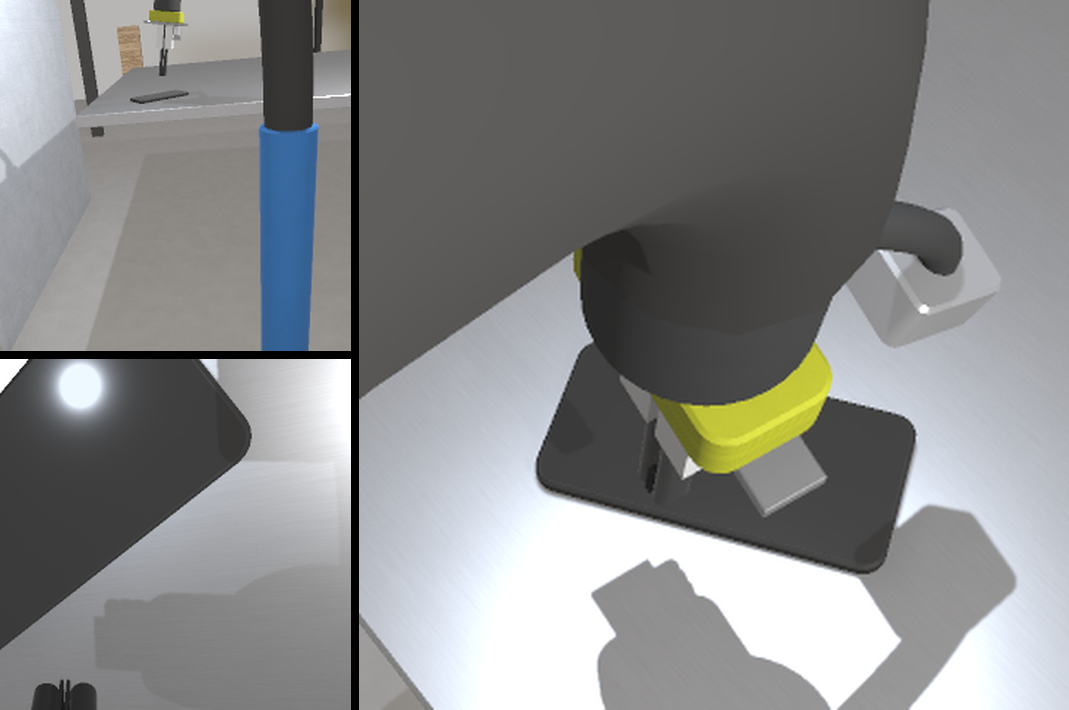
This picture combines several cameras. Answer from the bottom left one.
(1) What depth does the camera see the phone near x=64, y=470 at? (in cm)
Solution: around 13.7 cm
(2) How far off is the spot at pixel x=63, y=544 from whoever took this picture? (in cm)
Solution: around 14.7 cm
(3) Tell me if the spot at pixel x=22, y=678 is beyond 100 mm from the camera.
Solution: yes
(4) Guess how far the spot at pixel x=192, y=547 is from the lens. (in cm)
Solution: around 15.9 cm
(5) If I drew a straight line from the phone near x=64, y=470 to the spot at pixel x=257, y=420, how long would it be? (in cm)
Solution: around 6.7 cm
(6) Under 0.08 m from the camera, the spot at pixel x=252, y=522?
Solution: no
